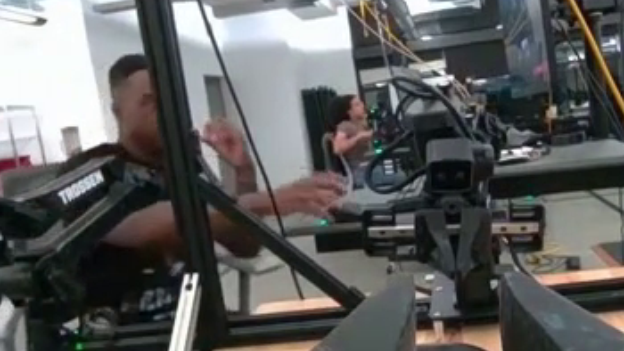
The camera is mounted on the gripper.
nearest to cam (point (15, 40)|point (65, 230)) = point (65, 230)
nearer item, point (195, 177) vs point (252, 22) = point (195, 177)
point (195, 177) / point (177, 95) distance (millimeters) = 108
sensor-to-point (402, 334) distance (millimeters) = 79
farther target (point (177, 95), point (523, 139)) = point (523, 139)
range point (252, 22) to point (15, 40) (millimeters) = 2019
distance point (523, 139) to point (65, 230) (millimeters) = 1135
